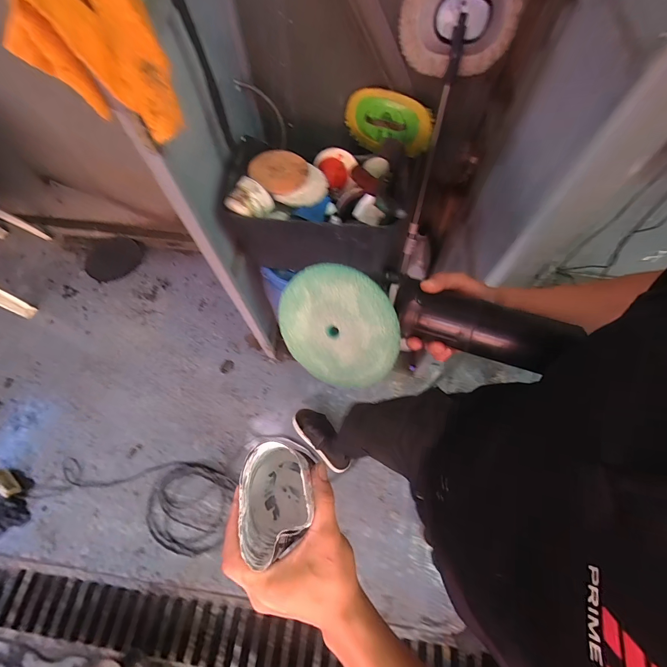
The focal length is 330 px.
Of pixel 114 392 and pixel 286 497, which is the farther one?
pixel 114 392

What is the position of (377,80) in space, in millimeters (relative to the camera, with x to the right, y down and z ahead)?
(116, -660, 838)

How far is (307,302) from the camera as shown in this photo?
35.6 centimetres

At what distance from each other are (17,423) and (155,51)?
1503mm

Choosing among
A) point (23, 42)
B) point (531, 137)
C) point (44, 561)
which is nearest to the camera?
point (23, 42)

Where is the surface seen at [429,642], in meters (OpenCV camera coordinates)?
(0.296, 0.954, 1.029)

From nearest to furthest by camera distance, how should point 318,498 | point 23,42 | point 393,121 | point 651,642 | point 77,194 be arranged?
point 651,642
point 318,498
point 23,42
point 393,121
point 77,194

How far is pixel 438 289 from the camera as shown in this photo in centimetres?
39.1

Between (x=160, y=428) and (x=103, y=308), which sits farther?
(x=103, y=308)

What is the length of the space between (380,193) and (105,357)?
130.0cm

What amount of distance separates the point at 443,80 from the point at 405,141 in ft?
0.53

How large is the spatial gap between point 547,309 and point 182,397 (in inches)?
51.25

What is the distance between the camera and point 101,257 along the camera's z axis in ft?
5.06

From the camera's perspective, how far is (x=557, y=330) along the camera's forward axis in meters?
0.34

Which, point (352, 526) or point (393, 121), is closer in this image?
point (393, 121)

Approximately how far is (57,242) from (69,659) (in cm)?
163.9

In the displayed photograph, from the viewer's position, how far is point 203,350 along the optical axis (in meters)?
1.41

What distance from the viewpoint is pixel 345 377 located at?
37.8 cm

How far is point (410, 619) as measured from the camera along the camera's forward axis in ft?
3.45

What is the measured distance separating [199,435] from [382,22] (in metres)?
1.37

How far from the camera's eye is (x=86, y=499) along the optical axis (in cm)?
119.6

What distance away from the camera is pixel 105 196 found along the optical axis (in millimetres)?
1419

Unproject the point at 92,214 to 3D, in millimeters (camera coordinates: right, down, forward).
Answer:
(-1127, -557, 1529)
